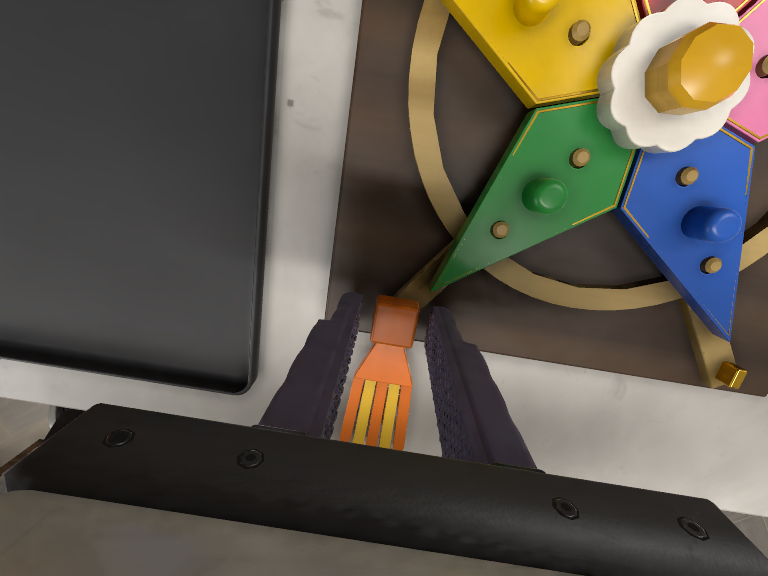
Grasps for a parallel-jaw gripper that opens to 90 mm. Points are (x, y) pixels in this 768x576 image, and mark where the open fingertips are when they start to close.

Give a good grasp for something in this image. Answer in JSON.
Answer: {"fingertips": [[530, 235], [550, 154]]}

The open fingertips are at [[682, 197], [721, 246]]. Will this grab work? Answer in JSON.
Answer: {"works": true}

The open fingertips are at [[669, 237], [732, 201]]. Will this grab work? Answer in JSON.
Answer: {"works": true}

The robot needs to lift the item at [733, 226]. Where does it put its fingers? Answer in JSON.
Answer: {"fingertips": [[686, 261], [717, 181]]}

